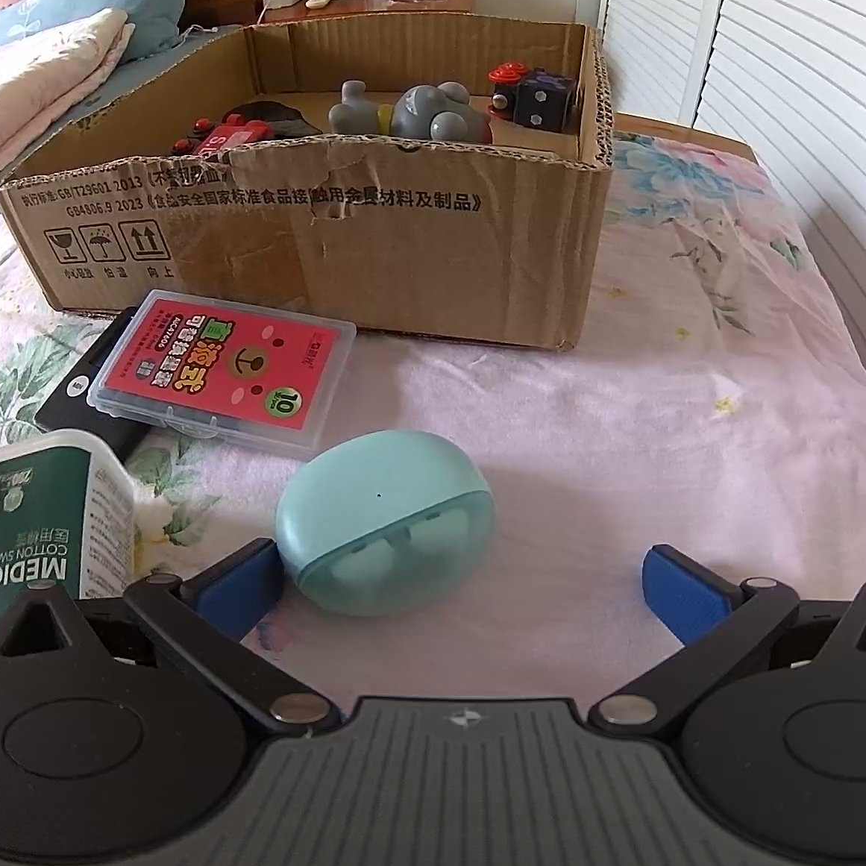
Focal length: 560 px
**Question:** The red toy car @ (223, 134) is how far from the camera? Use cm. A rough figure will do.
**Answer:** 23cm

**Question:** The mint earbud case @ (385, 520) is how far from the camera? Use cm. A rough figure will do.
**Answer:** 12cm

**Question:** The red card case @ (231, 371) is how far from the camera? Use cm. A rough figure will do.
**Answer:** 17cm

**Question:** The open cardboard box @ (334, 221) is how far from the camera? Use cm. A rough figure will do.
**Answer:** 16cm

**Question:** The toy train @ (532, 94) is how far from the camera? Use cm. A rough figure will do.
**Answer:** 28cm

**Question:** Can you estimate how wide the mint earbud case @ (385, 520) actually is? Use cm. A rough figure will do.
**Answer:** 5cm

